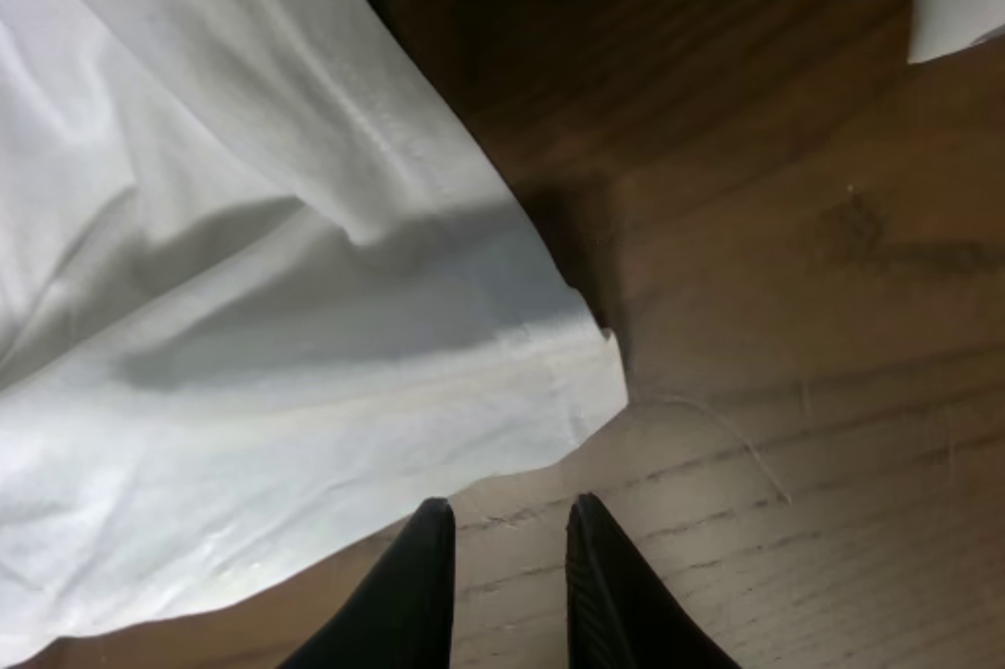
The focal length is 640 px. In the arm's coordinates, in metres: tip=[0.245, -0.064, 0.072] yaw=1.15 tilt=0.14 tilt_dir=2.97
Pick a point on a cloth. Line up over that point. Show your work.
Cloth: pixel (244, 334)
Going straight down, the gripper lands at: (520, 374)
Error right in the image ≈ -0.065 m
Error up in the image ≈ 0.011 m
Image right, in the arm's axes = (cos(yaw), sin(yaw)) = (cos(1.15), sin(1.15)) = (0.408, 0.913)
Image up, in the arm's axes = (-sin(yaw), cos(yaw)) = (-0.913, 0.408)
Move = error right · image right + error up · image up = -0.065 · (0.408, 0.913) + 0.011 · (-0.913, 0.408) = (-0.037, -0.055) m
Goal = tip + move = (0.245, -0.064) + (-0.037, -0.055) = (0.208, -0.119) m
Length of the move = √((-0.037)² + (-0.055)²) = 0.066 m
Lined up before moving (within 0.02 m)? 0.066 ≥ 0.02, so no
